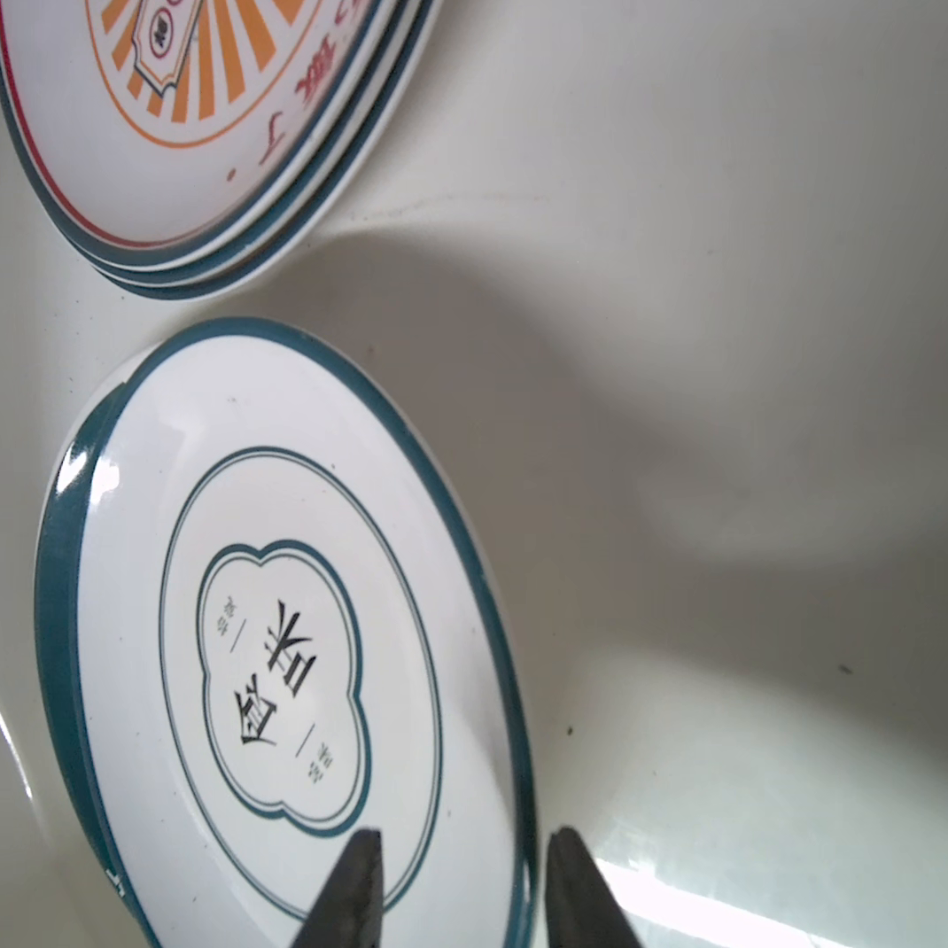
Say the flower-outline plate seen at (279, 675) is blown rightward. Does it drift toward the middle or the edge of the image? the middle
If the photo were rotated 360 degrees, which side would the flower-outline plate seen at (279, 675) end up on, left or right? left
